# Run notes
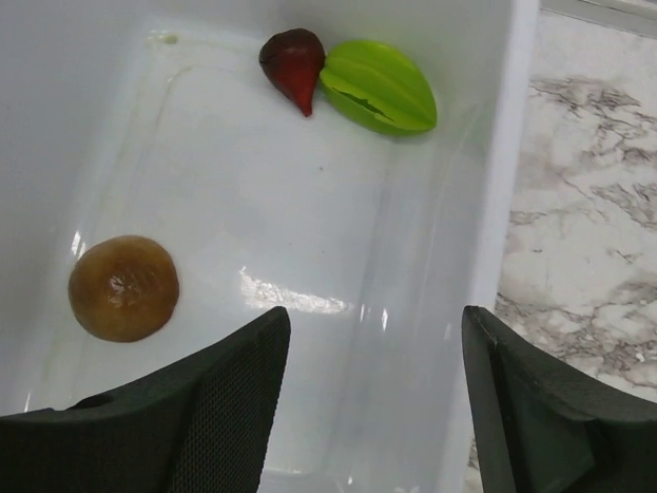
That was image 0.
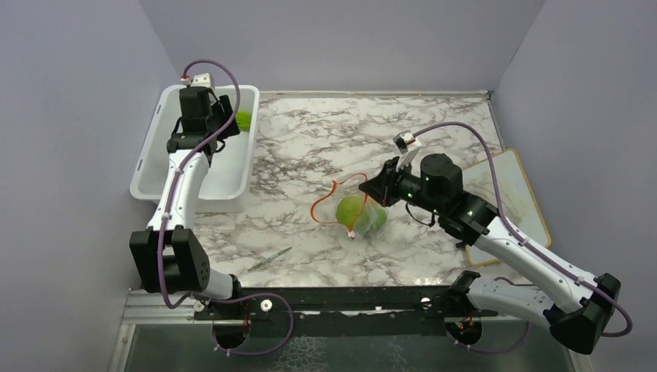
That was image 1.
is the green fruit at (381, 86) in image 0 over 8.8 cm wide No.
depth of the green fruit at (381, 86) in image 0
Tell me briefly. Along the camera's viewing axis, the green fruit at (381, 86) in image 0 is 34.7 cm out.
